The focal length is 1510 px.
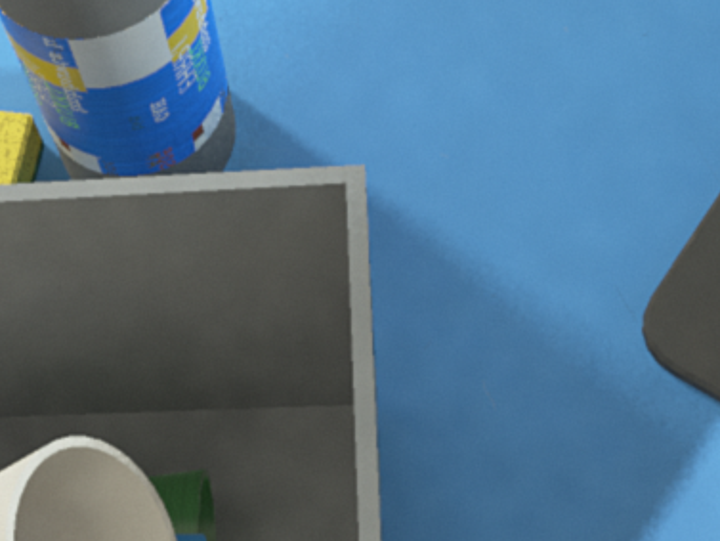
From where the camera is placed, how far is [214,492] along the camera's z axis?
66.8 cm

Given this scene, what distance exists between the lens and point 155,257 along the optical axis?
0.530m

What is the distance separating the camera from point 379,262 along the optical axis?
71.4 cm

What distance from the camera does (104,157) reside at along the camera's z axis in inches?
26.65

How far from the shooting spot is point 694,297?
0.692 metres

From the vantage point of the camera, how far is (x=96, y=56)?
59.8 centimetres
